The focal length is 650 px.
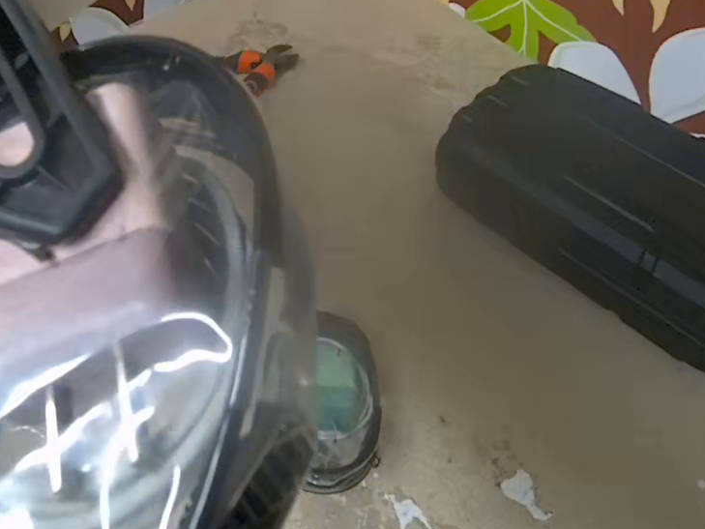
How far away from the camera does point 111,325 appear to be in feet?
0.299

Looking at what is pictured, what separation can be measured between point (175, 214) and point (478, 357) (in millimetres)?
422

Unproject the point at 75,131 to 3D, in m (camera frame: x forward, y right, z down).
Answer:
(0.100, -0.046, -0.020)

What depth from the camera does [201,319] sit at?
92 millimetres

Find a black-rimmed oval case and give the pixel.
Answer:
(28, 425)

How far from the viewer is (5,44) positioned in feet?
0.350

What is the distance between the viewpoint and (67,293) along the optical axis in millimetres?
93

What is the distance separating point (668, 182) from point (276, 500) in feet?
1.601

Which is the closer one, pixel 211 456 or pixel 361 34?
pixel 211 456

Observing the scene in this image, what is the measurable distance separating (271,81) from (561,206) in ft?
0.979

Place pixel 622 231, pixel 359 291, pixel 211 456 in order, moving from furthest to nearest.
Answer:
pixel 359 291 > pixel 622 231 > pixel 211 456

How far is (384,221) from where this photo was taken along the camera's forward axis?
55.9cm

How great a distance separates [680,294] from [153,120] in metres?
0.438

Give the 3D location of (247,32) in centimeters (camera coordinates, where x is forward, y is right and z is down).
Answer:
(68.6, -11.6, -23.7)

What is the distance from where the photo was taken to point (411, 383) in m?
0.482

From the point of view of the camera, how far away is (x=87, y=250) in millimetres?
96

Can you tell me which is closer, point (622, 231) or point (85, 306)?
point (85, 306)

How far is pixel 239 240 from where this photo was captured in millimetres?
98
